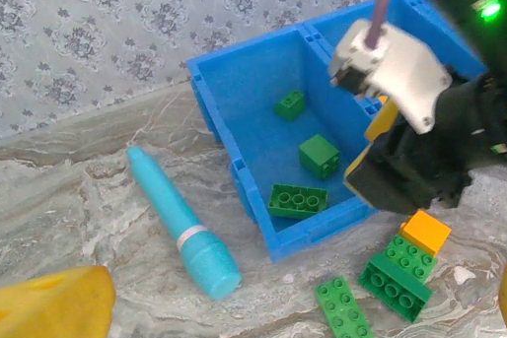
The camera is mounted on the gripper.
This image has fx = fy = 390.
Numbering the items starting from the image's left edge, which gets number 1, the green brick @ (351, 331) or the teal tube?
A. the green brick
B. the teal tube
B
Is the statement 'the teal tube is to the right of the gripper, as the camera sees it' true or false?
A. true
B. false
B
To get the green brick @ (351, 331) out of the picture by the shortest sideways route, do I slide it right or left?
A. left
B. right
B
